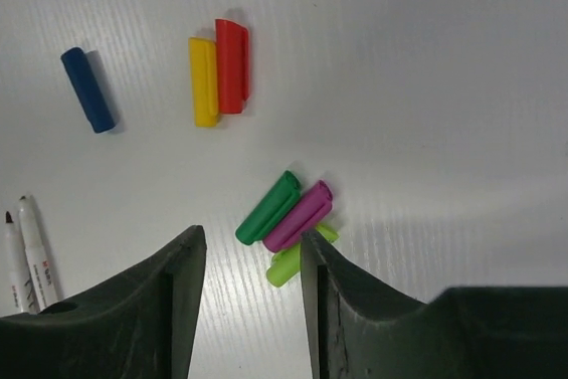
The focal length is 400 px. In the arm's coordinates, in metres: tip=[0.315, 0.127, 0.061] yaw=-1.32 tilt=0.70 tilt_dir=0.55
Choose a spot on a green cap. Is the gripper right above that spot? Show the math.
Green cap: pixel (284, 195)
Going straight down, the gripper lands at: (282, 205)
Error right in the picture ≈ 0.000 m
Error up in the picture ≈ 0.005 m
Picture right, in the arm's axes = (cos(yaw), sin(yaw)) = (cos(-1.32), sin(-1.32)) = (0.248, -0.969)
Picture up, in the arm's axes = (-sin(yaw), cos(yaw)) = (0.969, 0.248)
Move = error right * picture right + error up * picture up = 0.000 * (0.248, -0.969) + 0.005 * (0.969, 0.248) = (0.005, 0.001) m
Goal = tip + move = (0.315, 0.127) + (0.005, 0.001) = (0.320, 0.128) m
Distance to move = sqrt(0.005^2 + 0.001^2) = 0.005 m
Lined up (within 0.02 m)? 0.005 < 0.02, so yes
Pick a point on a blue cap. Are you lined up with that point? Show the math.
Blue cap: pixel (75, 60)
Going straight down, the gripper lands at: (282, 205)
Error right in the picture ≈ -0.104 m
Error up in the picture ≈ 0.068 m
Picture right, in the arm's axes = (cos(yaw), sin(yaw)) = (cos(-1.32), sin(-1.32)) = (0.248, -0.969)
Picture up, in the arm's axes = (-sin(yaw), cos(yaw)) = (0.969, 0.248)
Move = error right * picture right + error up * picture up = -0.104 * (0.248, -0.969) + 0.068 * (0.969, 0.248) = (0.040, 0.118) m
Goal = tip + move = (0.315, 0.127) + (0.040, 0.118) = (0.355, 0.245) m
Distance to move = sqrt(0.040^2 + 0.118^2) = 0.125 m
Lined up (within 0.02 m)? 0.125 >= 0.02, so no
